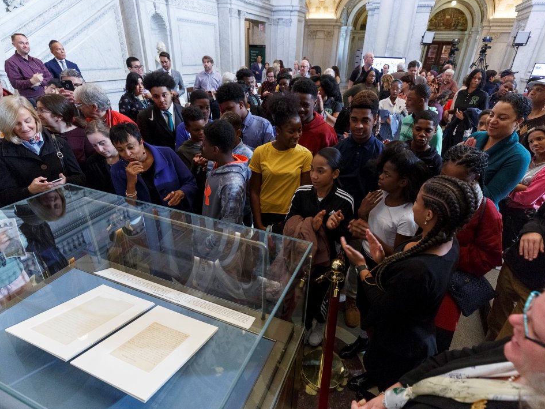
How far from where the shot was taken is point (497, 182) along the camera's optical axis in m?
2.25

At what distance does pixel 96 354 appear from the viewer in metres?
1.10

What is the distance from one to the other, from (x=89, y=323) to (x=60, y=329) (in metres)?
0.11

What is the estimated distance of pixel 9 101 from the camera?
213 cm

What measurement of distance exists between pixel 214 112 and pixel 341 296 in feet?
10.1

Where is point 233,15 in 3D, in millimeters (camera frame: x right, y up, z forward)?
(-1406, 6940, 10938)

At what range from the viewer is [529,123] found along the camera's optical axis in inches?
123

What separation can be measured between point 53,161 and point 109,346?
1.87 m

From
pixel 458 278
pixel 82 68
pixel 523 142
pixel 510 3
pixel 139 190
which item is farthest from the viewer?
pixel 510 3

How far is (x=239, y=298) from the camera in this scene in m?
1.46

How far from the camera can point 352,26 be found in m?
20.1

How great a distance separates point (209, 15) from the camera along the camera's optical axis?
10.3 meters

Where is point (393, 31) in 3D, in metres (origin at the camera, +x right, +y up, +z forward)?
(4.26, 6.05, 10.22)

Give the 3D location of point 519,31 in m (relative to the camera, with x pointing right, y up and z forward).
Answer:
(8.02, 5.59, 9.32)

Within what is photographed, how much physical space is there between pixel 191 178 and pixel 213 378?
1763 millimetres

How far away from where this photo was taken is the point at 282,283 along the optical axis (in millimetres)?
1325

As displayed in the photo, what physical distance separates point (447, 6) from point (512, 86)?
62.3 ft

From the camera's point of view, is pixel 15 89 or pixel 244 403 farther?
pixel 15 89

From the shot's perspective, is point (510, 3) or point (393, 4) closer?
point (393, 4)

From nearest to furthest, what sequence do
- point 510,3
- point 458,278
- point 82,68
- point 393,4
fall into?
point 458,278, point 82,68, point 393,4, point 510,3

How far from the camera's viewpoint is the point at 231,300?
1.47 m

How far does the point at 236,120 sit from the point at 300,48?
13838 millimetres

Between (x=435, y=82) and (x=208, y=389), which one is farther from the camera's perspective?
(x=435, y=82)
